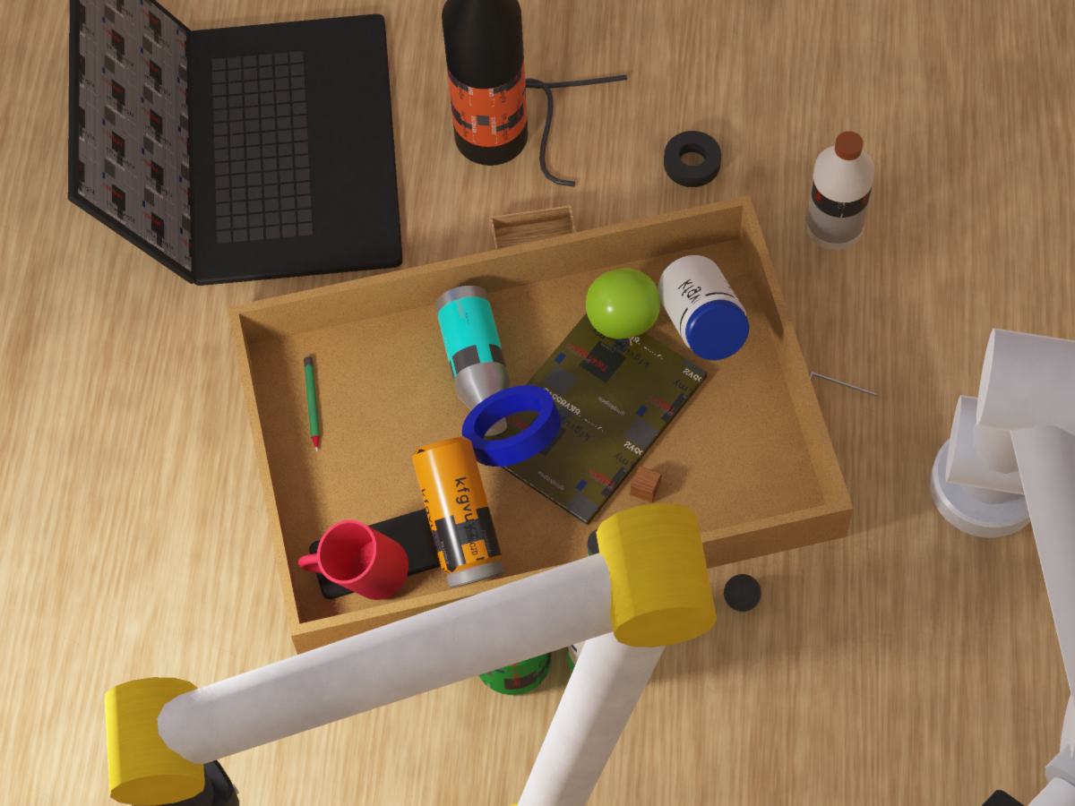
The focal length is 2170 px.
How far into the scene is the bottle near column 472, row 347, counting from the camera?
About 2.4 m from the camera.
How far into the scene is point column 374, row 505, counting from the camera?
About 2.4 m from the camera.
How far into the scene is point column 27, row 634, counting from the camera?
About 2.3 m from the camera.
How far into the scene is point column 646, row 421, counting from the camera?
About 2.4 m from the camera.
